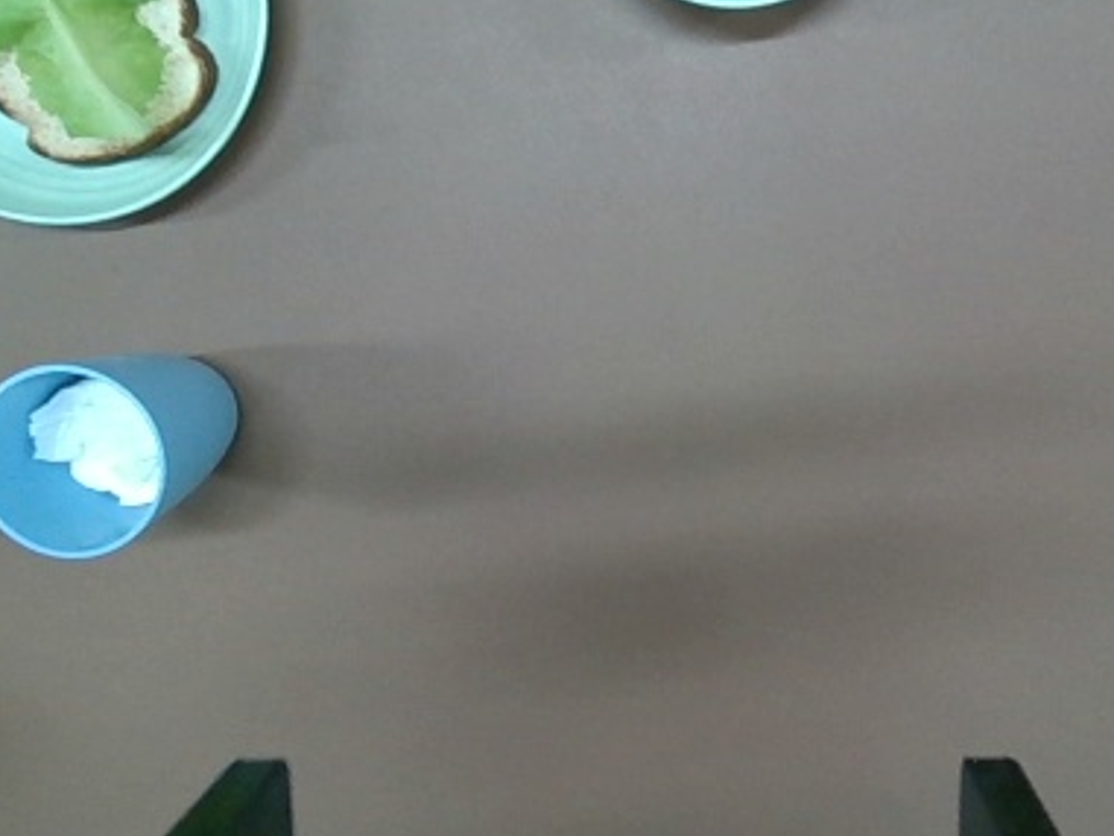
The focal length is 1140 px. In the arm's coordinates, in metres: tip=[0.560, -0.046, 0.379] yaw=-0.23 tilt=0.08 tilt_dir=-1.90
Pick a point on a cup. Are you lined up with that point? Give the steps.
Cup: at (33, 501)
Where the gripper would land: (688, 345)
Offset right in the image ≈ -0.273 m
Offset up in the image ≈ -0.048 m
Image right, in the arm's axes = (cos(yaw), sin(yaw)) = (cos(-0.23), sin(-0.23)) = (0.974, -0.228)
Image up, in the arm's axes = (-sin(yaw), cos(yaw)) = (0.228, 0.974)
Move = offset right * image right + offset up * image up = -0.273 * (0.974, -0.228) + (-0.048) * (0.228, 0.974) = (-0.277, 0.015) m
Goal = tip + move = (0.560, -0.046) + (-0.277, 0.015) = (0.283, -0.031) m
Length of the move = sqrt((-0.277)^2 + 0.015^2) = 0.277 m
Lined up (within 0.02 m)? 0.277 >= 0.02, so no
